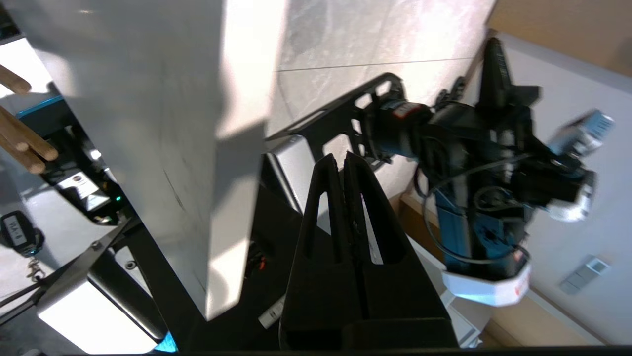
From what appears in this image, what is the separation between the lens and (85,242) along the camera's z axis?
2.091 feet

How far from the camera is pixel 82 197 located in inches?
23.42

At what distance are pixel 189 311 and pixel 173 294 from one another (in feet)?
0.099

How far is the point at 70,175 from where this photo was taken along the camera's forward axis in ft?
1.847

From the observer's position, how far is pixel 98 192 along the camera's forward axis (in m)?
0.614

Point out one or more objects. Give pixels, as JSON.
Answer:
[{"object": "chopsticks", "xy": [24, 146]}]

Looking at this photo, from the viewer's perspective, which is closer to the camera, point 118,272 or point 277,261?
point 277,261

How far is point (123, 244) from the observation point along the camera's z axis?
0.358 m

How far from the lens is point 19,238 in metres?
0.367

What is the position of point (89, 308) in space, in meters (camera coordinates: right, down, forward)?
(-0.245, 0.137, 0.344)

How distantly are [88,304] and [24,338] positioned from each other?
5.9 centimetres

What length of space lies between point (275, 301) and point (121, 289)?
234 mm

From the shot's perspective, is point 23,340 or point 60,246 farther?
point 60,246

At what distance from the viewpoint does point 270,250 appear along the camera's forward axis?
268 millimetres

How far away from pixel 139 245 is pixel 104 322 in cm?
9.9

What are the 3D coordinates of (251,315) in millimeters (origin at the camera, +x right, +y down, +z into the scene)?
(-45, 93, 223)

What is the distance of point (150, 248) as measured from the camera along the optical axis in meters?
0.336

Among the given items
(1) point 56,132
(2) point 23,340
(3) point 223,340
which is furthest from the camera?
(1) point 56,132
